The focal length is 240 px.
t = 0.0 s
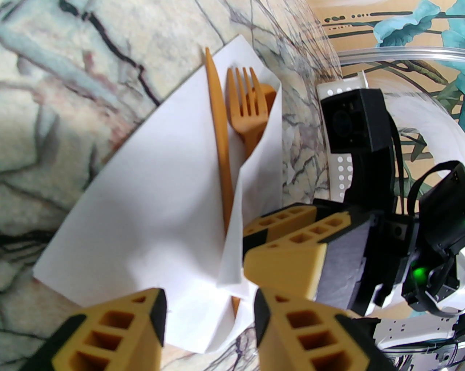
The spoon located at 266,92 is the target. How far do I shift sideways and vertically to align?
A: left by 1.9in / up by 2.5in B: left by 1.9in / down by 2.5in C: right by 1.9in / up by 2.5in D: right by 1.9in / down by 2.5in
C

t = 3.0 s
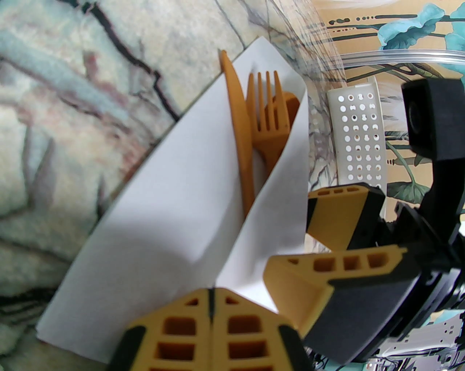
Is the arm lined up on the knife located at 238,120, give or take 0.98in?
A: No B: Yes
A

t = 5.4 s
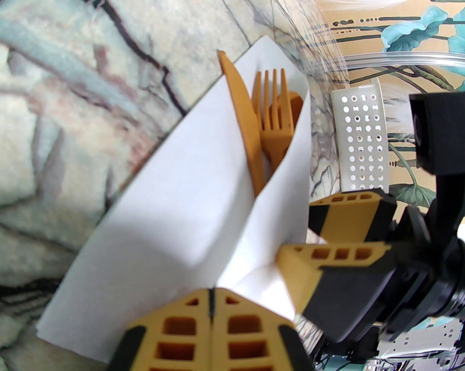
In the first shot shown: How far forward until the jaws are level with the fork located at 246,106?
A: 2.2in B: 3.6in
B

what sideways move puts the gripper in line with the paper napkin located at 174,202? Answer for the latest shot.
Left by 0.3in

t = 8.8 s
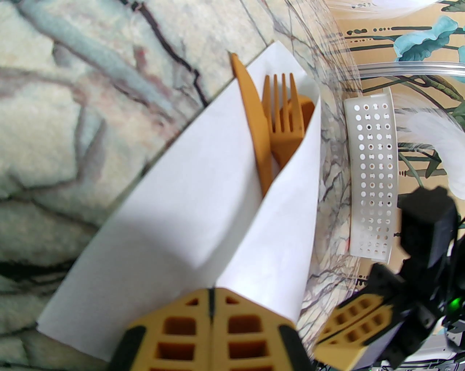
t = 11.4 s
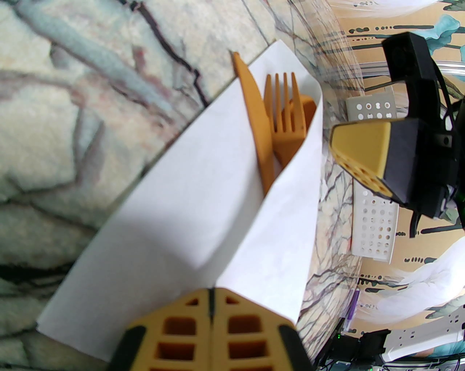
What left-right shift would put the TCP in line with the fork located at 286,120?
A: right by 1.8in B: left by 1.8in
A

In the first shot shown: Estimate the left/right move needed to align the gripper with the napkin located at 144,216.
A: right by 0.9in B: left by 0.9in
B

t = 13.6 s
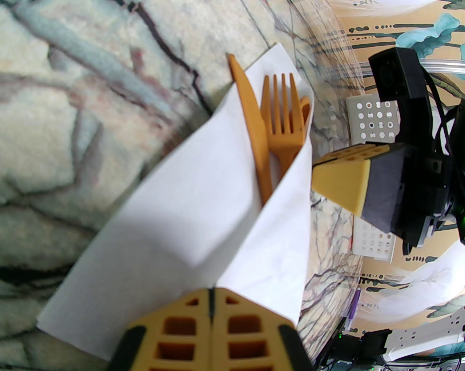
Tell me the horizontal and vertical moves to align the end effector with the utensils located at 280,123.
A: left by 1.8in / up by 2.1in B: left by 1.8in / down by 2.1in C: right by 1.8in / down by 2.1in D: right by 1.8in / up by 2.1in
D

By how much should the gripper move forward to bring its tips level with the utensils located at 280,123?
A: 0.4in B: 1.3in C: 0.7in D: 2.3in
D

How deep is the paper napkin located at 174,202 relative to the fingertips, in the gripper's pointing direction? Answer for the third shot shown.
0.5in

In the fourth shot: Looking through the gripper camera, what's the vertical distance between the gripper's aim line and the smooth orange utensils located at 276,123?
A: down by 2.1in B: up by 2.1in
B

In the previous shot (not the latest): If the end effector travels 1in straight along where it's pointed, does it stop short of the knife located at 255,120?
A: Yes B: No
A

